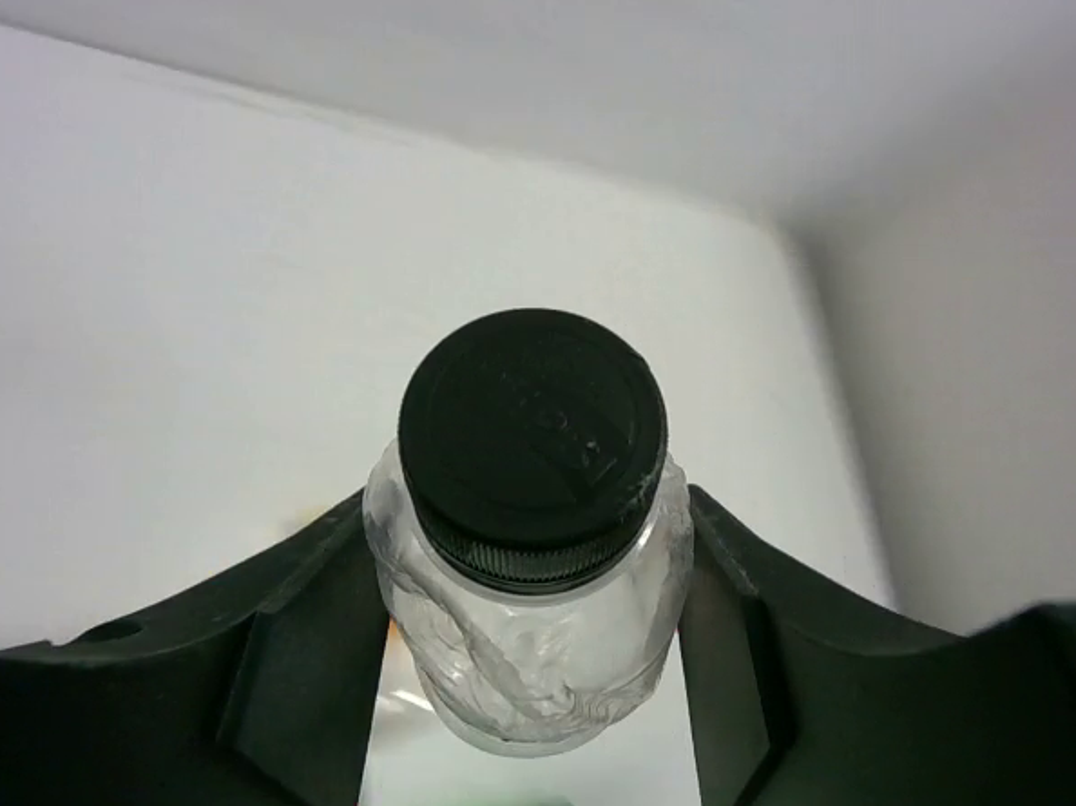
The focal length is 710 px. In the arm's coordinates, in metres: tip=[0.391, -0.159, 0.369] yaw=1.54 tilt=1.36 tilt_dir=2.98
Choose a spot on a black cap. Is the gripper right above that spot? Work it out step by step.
Black cap: at (531, 439)
Going straight down, the gripper lands at: (236, 659)
Offset right in the picture ≈ -0.027 m (measured parallel to the ground, though from here the point appears right of the landing spot)
Offset up in the picture ≈ -0.010 m (measured parallel to the ground, though from here the point appears above the landing spot)
Picture right, in the arm's axes = (cos(yaw), sin(yaw)) = (cos(1.54), sin(1.54)) = (0.031, 1.000)
Picture up, in the arm's axes = (-sin(yaw), cos(yaw)) = (-1.000, 0.031)
Move = offset right × picture right + offset up × picture up = -0.027 × (0.031, 1.000) + (-0.010) × (-1.000, 0.031) = (0.009, -0.027) m
Target = tip + move = (0.391, -0.159) + (0.009, -0.027) = (0.400, -0.186) m
Distance to move = √(0.009² + (-0.027)²) = 0.028 m
Lined up (within 0.02 m)? 0.028 ≥ 0.02, so no
